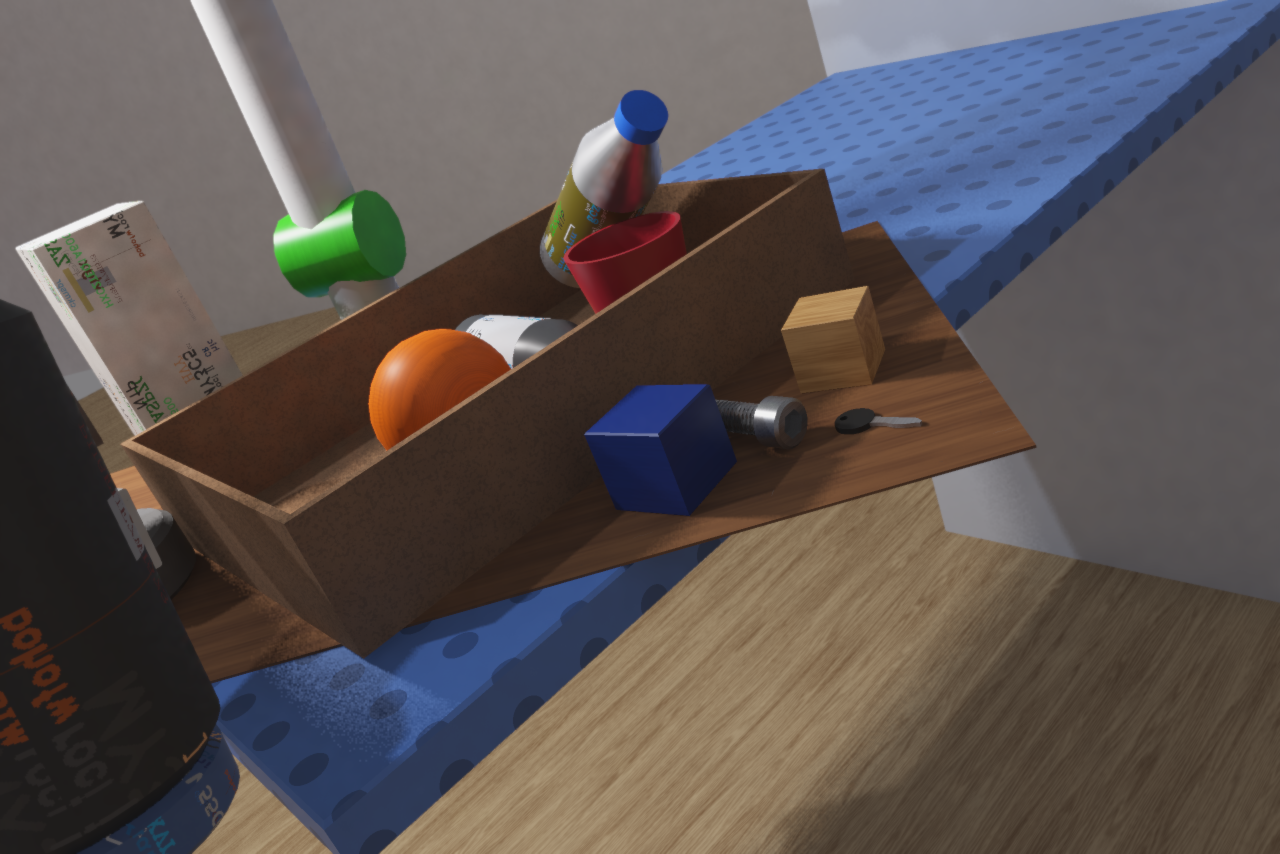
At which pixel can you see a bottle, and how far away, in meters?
(607,178), 0.635 meters

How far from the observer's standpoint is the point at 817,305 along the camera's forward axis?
0.536 m

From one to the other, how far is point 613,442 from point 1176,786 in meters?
0.912

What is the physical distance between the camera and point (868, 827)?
3.816ft

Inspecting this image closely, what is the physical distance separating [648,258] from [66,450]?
0.427 metres

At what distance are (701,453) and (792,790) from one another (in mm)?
896

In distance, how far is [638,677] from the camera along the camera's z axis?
5.034ft

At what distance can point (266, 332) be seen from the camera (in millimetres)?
4410

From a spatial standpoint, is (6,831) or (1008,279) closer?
(6,831)

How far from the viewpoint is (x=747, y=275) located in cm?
59.0

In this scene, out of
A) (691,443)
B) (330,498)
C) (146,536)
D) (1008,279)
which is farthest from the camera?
(1008,279)

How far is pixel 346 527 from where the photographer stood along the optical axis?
448mm

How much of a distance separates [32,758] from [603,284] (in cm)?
45.2

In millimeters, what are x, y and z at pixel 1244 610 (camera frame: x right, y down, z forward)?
(736, 223, 1250)

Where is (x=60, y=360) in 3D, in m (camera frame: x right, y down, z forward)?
(-2.858, -0.328, 5.062)

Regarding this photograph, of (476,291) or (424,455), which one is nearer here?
(424,455)

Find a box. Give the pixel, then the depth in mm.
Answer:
(131,312), 668 mm

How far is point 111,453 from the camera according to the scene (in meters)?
3.590

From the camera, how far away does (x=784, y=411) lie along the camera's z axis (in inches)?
19.00
